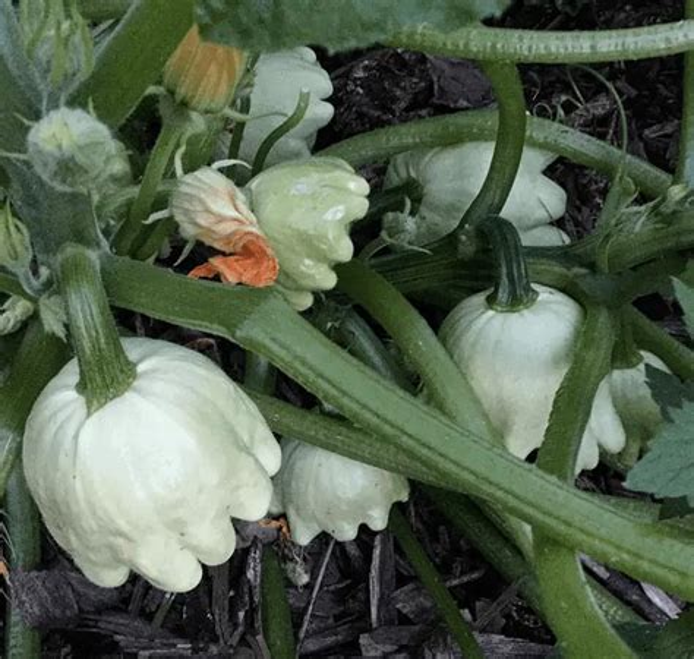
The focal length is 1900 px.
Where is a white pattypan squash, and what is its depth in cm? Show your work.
Position in the image: (150, 467)
Edges: (35, 497), (273, 438)
Apparent size = √((273 − 35)² + (497 − 438)²) = 245 px
Real size ≈ 10.5 cm
Depth = focal length × real size / apparent size = 1900 × 10.5 / 245 = 81.4 cm
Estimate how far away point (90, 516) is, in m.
0.81
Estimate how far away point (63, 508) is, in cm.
81.9
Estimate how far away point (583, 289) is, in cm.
98.1
